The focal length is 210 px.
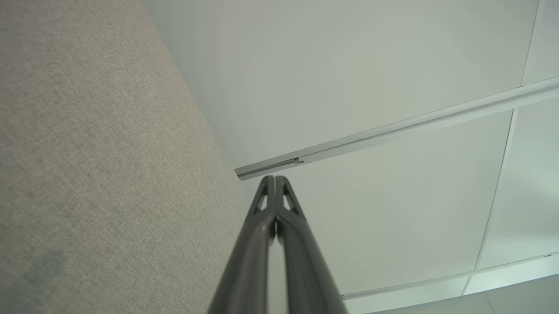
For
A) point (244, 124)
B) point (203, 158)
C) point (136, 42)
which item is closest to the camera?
point (136, 42)

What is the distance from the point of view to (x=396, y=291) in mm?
1167

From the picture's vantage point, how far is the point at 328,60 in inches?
23.80

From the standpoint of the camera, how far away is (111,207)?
0.171 metres

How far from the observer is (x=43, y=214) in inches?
4.99

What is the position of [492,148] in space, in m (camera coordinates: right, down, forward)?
(0.727, -0.012, 0.691)

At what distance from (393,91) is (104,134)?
0.688 m

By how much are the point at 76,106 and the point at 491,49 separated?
2.827 ft

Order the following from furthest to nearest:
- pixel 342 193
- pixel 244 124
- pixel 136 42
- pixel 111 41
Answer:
1. pixel 342 193
2. pixel 244 124
3. pixel 136 42
4. pixel 111 41

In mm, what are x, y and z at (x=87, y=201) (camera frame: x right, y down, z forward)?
(-139, 37, 154)

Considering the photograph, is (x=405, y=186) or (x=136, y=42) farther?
(x=405, y=186)

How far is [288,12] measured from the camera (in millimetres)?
545

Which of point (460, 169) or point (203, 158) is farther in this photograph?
point (460, 169)

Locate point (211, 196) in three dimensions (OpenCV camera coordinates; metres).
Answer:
(-0.098, 0.067, 0.325)

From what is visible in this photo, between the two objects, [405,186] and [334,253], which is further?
[334,253]

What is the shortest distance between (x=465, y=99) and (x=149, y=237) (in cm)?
84.1

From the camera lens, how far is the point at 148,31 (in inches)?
11.95

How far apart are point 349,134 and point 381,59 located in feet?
0.802

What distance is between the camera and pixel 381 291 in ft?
3.856

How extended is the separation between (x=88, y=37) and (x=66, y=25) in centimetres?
2.1

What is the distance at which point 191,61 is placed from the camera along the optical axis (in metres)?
0.606

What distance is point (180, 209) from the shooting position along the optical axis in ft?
0.815

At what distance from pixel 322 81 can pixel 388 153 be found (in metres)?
0.336
